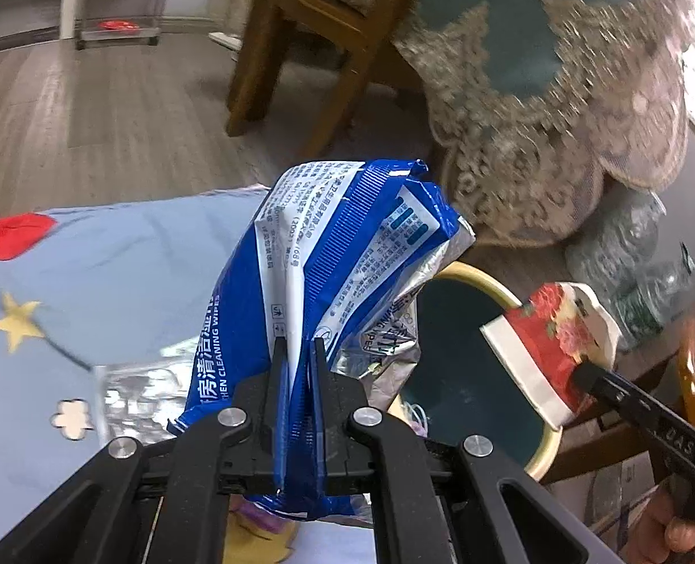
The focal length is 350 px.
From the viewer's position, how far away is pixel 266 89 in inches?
31.08

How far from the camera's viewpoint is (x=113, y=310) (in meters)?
0.228

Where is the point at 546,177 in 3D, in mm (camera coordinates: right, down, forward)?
(215, -106, 318)

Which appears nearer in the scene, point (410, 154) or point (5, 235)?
point (5, 235)

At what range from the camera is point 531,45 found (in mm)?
270

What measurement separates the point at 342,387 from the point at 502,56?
39.0 centimetres

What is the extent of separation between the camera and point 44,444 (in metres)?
0.151

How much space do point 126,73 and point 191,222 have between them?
3.130ft

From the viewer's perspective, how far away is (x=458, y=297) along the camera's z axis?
41.3 centimetres

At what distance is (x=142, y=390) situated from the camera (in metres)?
0.206

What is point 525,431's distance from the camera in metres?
0.349

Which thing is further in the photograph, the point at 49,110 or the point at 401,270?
the point at 49,110

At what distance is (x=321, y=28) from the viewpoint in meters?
0.487

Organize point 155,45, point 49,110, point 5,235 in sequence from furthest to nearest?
1. point 155,45
2. point 49,110
3. point 5,235

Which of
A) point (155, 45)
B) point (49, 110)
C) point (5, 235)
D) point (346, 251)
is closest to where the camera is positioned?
point (346, 251)

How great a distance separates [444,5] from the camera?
0.338 meters

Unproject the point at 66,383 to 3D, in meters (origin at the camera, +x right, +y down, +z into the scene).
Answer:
(-0.195, 0.076, 0.182)

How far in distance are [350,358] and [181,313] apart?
0.181 m

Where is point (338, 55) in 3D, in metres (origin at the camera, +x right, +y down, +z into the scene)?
(-0.013, -1.130, 1.496)

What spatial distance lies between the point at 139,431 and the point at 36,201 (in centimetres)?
58.6

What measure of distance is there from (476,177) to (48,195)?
736 mm

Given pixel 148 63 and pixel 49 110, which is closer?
pixel 49 110

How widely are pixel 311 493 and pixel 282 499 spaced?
0.51 inches
